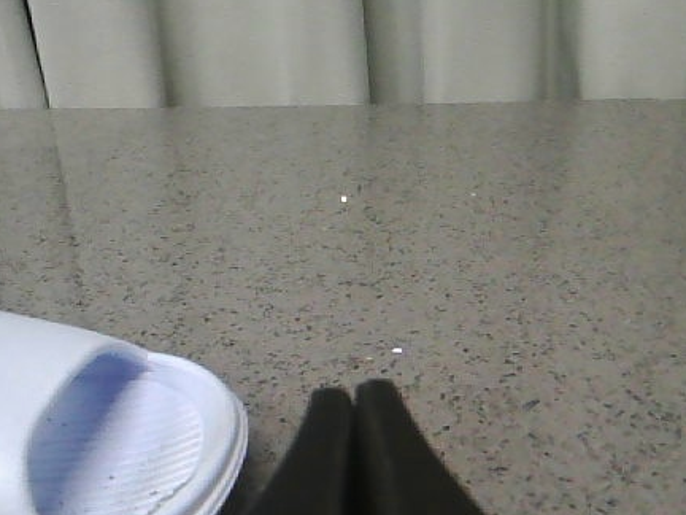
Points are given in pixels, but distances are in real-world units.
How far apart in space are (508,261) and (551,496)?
15.0cm

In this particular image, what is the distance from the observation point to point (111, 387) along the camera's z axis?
0.240 m

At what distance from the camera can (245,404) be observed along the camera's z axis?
10.63 inches

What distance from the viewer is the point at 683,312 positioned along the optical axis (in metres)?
0.310

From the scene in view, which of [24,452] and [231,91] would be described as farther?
[231,91]

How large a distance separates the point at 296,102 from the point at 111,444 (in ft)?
1.451

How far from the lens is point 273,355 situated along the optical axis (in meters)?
0.295

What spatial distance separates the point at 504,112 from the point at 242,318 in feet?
1.100

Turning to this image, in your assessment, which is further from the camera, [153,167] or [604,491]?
[153,167]

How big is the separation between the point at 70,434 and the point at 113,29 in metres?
0.466

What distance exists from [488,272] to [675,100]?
33.3 centimetres

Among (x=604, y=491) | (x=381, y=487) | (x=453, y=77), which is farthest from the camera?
(x=453, y=77)

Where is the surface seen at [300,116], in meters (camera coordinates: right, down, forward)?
(-0.032, -0.108, 0.594)

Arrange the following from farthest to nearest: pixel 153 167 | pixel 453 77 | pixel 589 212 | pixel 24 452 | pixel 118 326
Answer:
1. pixel 453 77
2. pixel 153 167
3. pixel 589 212
4. pixel 118 326
5. pixel 24 452

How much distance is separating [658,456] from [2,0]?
579mm

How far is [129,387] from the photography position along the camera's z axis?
24.3 cm

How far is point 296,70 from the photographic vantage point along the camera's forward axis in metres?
0.615

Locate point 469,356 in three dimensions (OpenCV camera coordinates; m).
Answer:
(0.047, 0.037, 0.289)

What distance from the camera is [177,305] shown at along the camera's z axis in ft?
1.097

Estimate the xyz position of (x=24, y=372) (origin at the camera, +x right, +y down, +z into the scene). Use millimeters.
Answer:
(-86, 31, 214)

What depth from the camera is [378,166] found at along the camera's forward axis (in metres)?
0.486

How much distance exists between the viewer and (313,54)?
0.608 metres

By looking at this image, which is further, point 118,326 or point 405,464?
point 118,326
